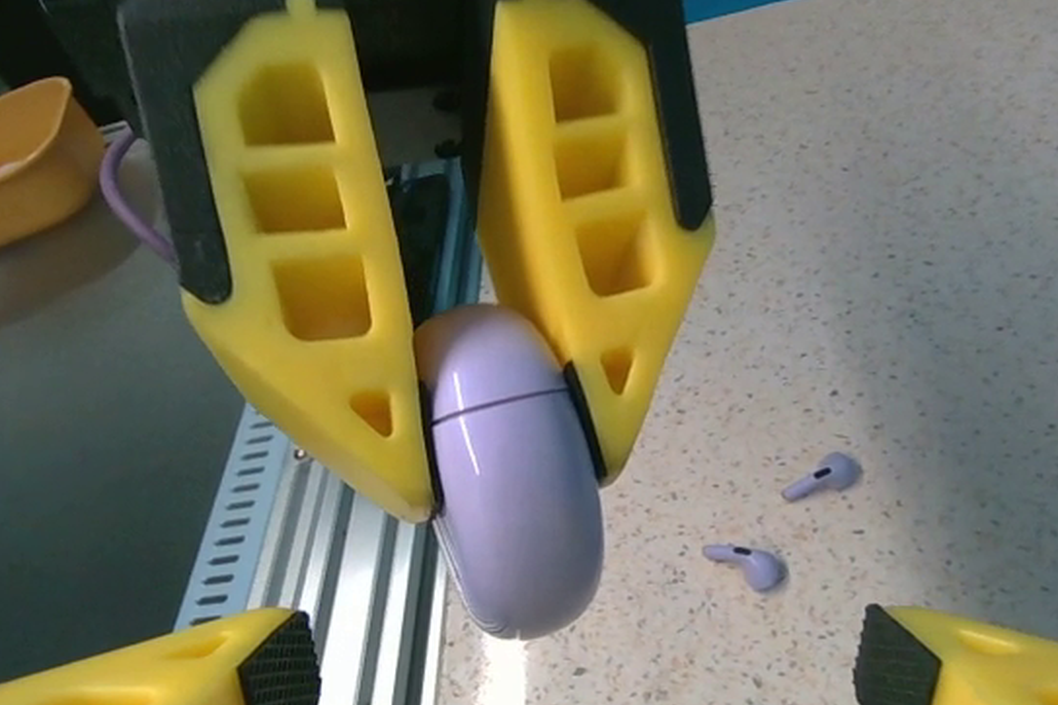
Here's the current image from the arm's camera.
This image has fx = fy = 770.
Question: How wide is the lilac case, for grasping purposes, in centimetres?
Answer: About 2 centimetres across.

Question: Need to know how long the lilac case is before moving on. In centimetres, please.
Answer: About 4 centimetres, I think.

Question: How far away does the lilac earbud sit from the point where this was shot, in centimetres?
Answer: Somewhere near 32 centimetres.

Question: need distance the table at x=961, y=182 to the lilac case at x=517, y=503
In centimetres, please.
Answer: Best guess: 43 centimetres.

